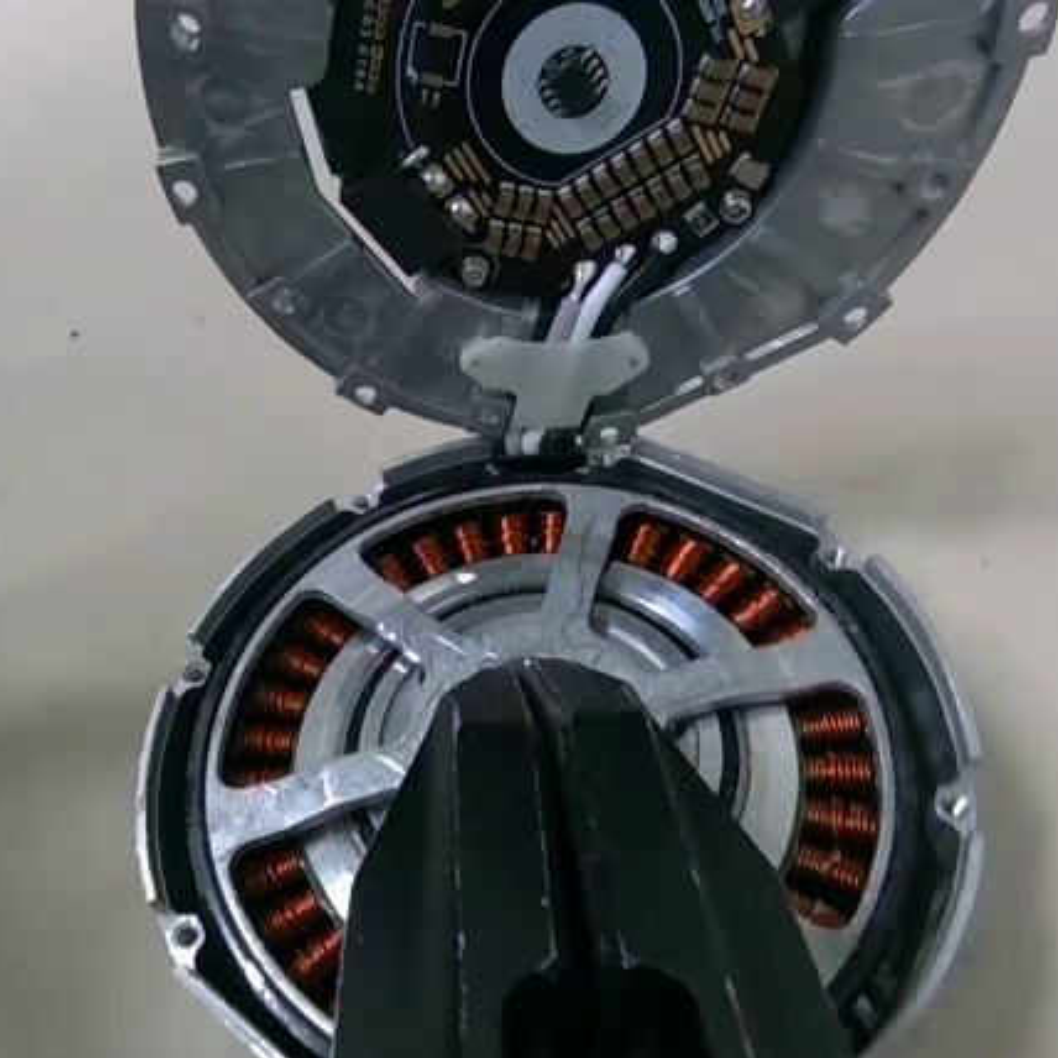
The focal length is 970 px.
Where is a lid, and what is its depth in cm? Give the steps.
Location: (525, 216)
Endpoints: (186, 223), (940, 223)
Size in pixels = 940 - 186 = 754 px
Physical size ≈ 8.0 cm
Distance = focal length × physical size / size in pixels = 970 × 8.0 / 754 = 10.3 cm
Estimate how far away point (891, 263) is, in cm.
10.4
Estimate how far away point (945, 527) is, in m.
0.149
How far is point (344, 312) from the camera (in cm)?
10.7
